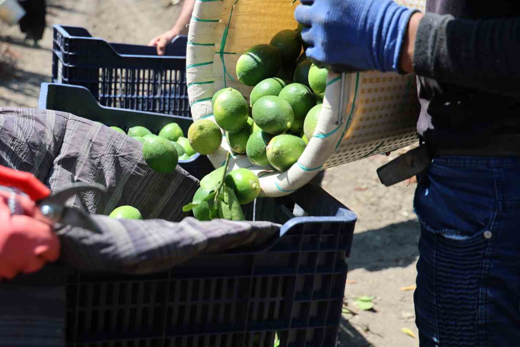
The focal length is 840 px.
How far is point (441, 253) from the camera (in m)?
1.07
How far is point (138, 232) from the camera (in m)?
0.96
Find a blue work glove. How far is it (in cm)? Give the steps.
Pixel: (352, 24)
Endpoints: (298, 6), (402, 44)
Apparent size = √((402 − 298)² + (44 − 6)²) = 111 px
Actual size ≈ 13.5 cm
Distance from the camera = focal length × actual size / apparent size = 840 × 13.5 / 111 = 102.2 cm
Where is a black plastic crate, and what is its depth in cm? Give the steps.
Pixel: (117, 118)
Endpoints: (41, 86), (213, 167)
Apparent size = √((213 − 41)² + (167 − 86)²) = 190 px
Actual size ≈ 35.1 cm
Distance from the camera = focal length × actual size / apparent size = 840 × 35.1 / 190 = 155.2 cm
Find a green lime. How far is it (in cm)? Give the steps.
Pixel: (258, 64)
Endpoints: (237, 77), (278, 50)
Apparent size = √((278 − 237)² + (77 − 50)²) = 49 px
Actual size ≈ 7.6 cm
Distance from the camera = focal length × actual size / apparent size = 840 × 7.6 / 49 = 130.3 cm
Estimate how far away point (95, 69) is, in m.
1.67
